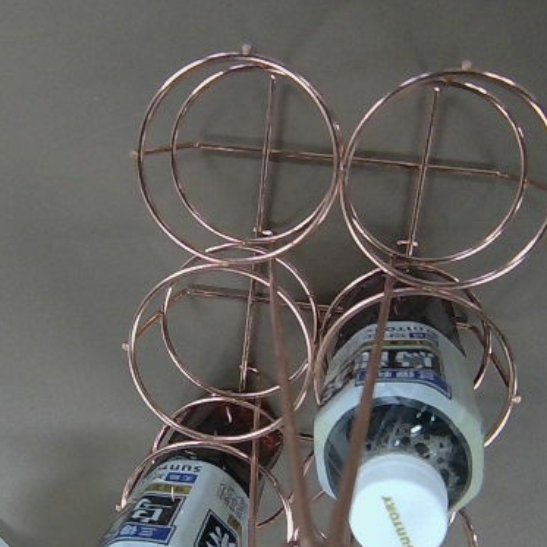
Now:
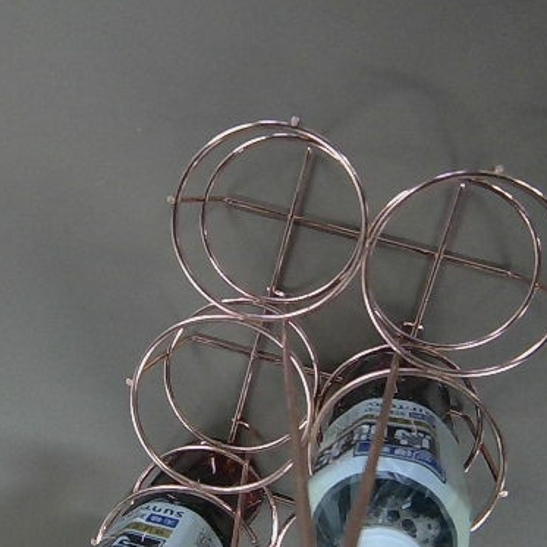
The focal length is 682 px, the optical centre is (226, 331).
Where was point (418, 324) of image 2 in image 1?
[412, 241]
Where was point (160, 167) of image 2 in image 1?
[125, 133]
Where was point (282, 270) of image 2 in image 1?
[266, 209]
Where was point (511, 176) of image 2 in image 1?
[479, 70]
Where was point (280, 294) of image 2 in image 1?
[268, 233]
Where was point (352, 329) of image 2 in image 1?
[346, 257]
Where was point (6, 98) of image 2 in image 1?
out of view
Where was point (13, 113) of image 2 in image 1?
out of view
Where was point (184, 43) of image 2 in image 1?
out of view
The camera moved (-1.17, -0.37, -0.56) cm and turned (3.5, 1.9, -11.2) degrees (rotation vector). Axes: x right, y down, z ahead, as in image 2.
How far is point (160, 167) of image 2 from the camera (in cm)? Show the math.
Same point in image 1: (125, 133)
Lens distortion: small
Corrected for the turn = (125, 133) rotated by (-3.5, -1.9, 11.2) degrees = (140, 159)
Parallax in x = 140 - 160 = -20 px
Pixels from centre = 140 - 226 = -86 px
Depth = (focal length * move right - pixels from centre * move ahead) / parallax = (682 * (-1.17) - (-86) * (-0.56)) / (-20) = (-797.94 - 48.16) / (-20) = -846.1 / (-20) = 42.3 cm
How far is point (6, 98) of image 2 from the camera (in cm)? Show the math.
Same point in image 1: out of view, so can't triangulate
Estimated depth ≈ 42.2 cm
